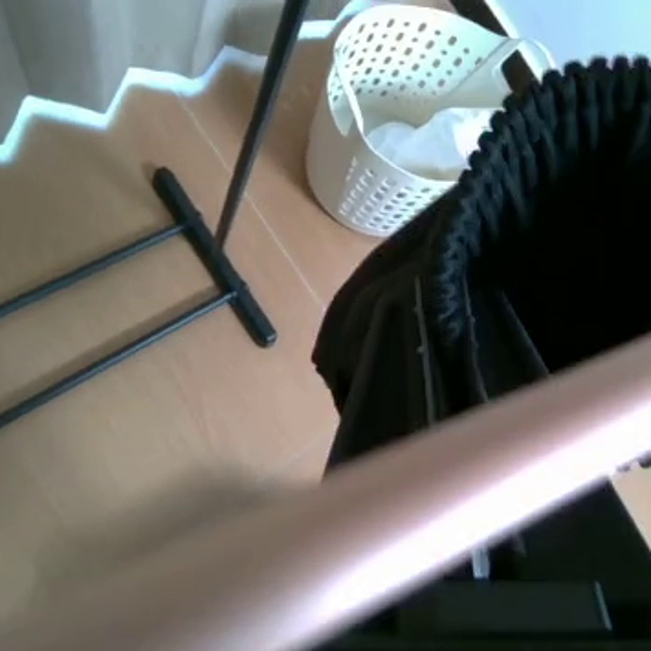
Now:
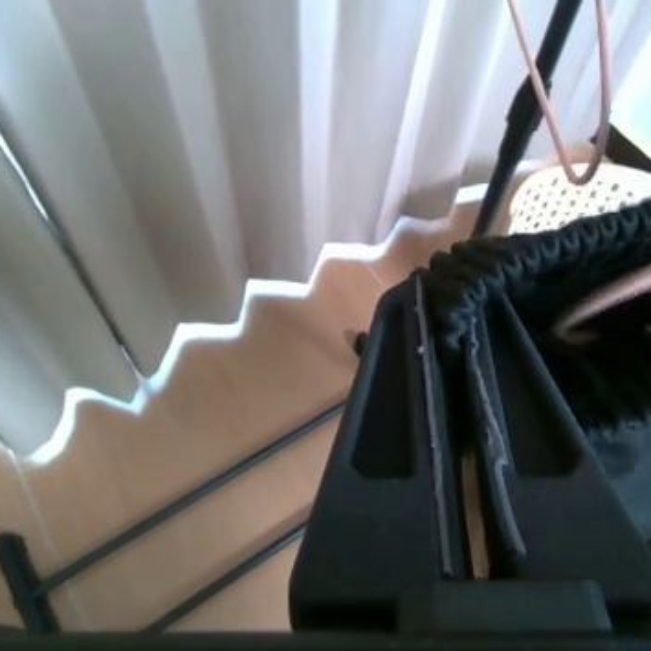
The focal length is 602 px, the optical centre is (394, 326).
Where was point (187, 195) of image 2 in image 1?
out of view
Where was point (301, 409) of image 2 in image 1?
[86, 249]
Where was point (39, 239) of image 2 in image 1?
out of view
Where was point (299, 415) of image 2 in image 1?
[83, 255]
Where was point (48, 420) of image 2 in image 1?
out of view
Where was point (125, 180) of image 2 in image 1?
out of view
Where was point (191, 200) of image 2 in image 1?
out of view
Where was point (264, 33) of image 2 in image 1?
out of view
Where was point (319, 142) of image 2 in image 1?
out of view
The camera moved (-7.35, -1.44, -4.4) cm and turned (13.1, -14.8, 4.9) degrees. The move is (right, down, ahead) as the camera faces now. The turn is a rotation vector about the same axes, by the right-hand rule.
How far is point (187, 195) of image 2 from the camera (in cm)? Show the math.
Match in image 1: out of view, so can't triangulate
Estimated depth ≈ 99.6 cm
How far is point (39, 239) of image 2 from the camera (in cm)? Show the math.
Match in image 1: out of view, so can't triangulate
Estimated depth ≈ 85.0 cm
